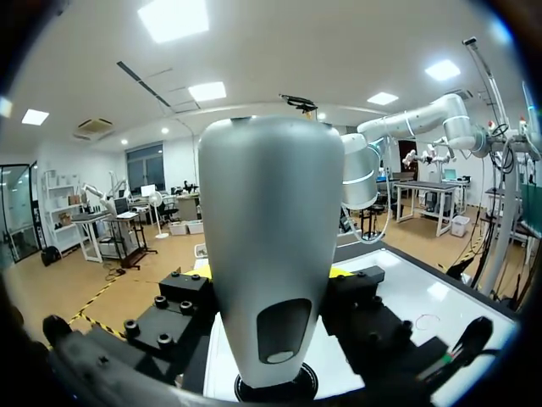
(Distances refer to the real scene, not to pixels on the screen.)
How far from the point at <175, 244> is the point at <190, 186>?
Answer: Roughly 1.90 m in a straight line.
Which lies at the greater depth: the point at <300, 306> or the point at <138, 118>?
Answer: The point at <138, 118>.
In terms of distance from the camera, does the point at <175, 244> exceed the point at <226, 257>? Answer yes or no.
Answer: Yes
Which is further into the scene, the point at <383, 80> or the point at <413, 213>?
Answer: The point at <413, 213>, it's more distant.
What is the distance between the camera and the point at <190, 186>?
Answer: Its depth is about 4.29 m.
